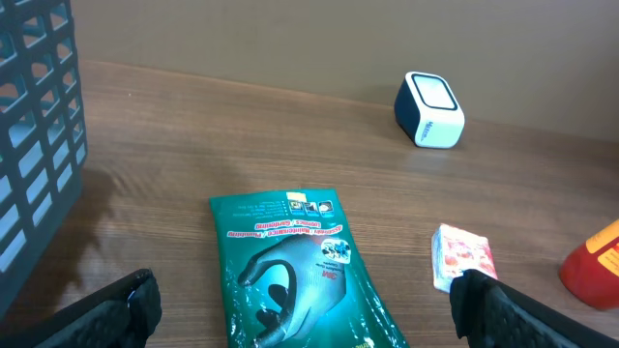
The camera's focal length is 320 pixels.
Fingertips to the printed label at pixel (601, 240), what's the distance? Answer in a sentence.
It measures 0.363 m.
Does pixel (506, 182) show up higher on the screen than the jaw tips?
Yes.
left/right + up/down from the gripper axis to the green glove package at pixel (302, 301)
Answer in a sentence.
Move the gripper 0.007 m to the left and 0.124 m down.
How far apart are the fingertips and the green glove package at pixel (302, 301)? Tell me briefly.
0.163 m from the fingertips.
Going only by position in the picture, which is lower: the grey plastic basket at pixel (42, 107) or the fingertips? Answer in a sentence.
The fingertips are lower in the picture.
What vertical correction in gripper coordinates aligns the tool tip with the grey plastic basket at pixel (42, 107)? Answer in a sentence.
The up/down move of the end effector in its own frame that lines it up with the grey plastic basket at pixel (42, 107) is 0.022 m up.
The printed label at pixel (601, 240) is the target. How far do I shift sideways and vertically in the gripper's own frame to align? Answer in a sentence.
To center the printed label at pixel (601, 240) on the tool axis, the gripper moves 0.290 m to the right and 0.123 m down.
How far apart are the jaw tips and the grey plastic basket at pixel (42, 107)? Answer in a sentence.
Distance is 0.223 m.
